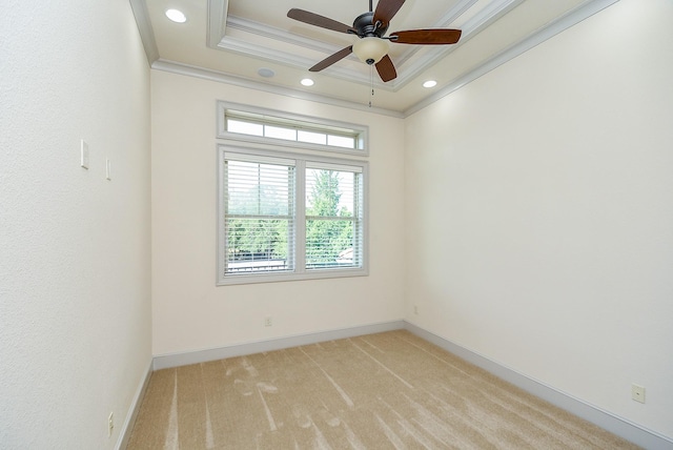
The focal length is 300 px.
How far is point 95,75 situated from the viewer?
151 cm

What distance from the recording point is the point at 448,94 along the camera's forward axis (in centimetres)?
359

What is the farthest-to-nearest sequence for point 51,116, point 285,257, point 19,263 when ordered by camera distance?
1. point 285,257
2. point 51,116
3. point 19,263

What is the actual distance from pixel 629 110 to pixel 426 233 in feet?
7.40

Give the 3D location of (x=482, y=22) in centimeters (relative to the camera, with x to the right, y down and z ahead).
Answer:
(122, -170, 251)

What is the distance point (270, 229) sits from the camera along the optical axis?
364 centimetres

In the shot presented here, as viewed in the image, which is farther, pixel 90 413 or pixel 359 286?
pixel 359 286

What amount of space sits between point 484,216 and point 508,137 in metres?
0.81

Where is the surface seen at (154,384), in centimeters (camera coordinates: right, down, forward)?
(-168, 147, 275)

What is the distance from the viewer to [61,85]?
115cm

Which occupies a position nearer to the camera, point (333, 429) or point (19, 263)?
point (19, 263)

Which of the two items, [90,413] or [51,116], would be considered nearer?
[51,116]

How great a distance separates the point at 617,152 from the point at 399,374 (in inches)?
101

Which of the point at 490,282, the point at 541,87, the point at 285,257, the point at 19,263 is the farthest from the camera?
the point at 285,257

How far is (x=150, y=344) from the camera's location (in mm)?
2963

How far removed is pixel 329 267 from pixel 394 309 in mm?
1194

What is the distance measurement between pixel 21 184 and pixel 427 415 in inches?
106

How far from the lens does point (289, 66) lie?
314 cm

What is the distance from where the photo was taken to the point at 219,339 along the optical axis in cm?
331

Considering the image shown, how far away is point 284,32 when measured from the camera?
3.00 m

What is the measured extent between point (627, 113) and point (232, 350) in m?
4.07

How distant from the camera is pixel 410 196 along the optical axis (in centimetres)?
425

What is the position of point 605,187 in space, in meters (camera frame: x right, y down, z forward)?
(1.98, -0.28, 2.20)
